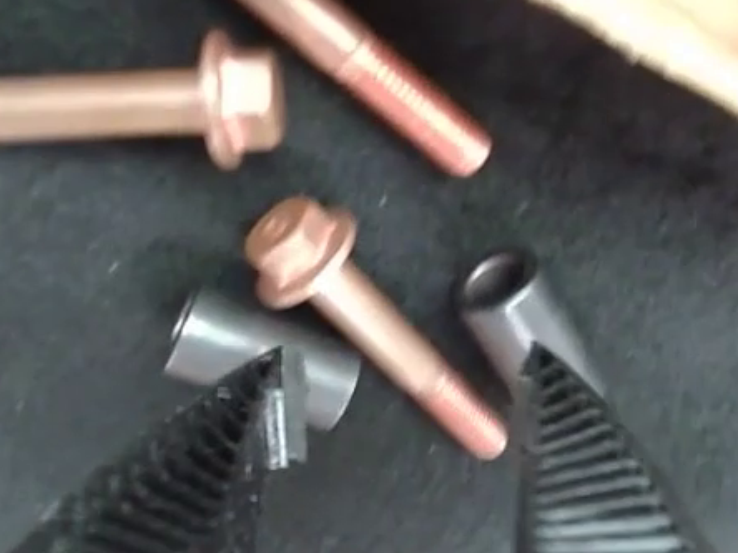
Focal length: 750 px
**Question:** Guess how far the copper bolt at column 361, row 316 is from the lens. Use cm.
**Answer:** The copper bolt at column 361, row 316 sits about 13.0 centimetres away.

